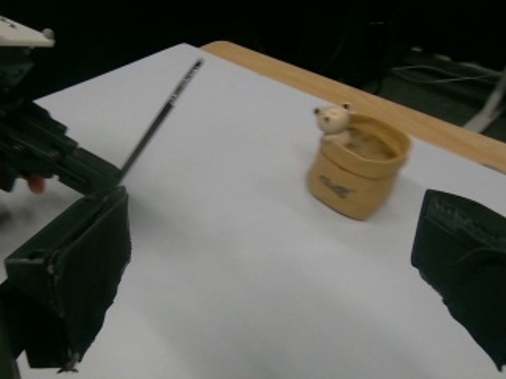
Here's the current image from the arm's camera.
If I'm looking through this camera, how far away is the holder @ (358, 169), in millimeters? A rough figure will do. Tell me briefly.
Close to 295 mm.
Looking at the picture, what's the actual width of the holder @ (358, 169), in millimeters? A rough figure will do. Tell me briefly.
About 75 mm.
